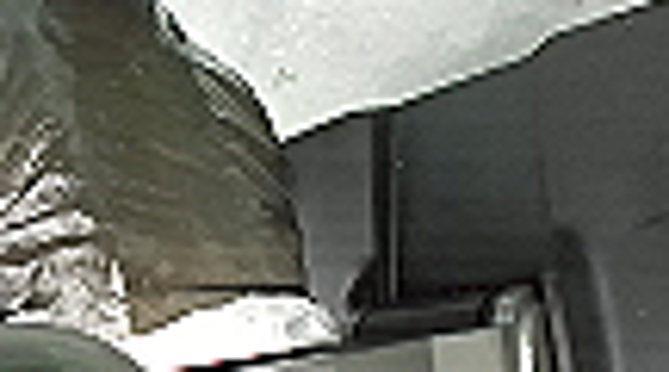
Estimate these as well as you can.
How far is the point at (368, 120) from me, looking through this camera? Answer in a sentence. The point at (368, 120) lies at roughly 65.4 centimetres from the camera.
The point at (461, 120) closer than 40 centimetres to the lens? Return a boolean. False
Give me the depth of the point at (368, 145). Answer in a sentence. The point at (368, 145) appears at a camera distance of 64.5 centimetres.
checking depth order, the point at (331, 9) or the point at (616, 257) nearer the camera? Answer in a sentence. Between the point at (331, 9) and the point at (616, 257), the one more in the foreground is the point at (616, 257).
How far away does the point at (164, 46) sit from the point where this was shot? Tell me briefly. The point at (164, 46) is at a depth of 42.2 centimetres.
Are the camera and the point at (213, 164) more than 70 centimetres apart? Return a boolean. False
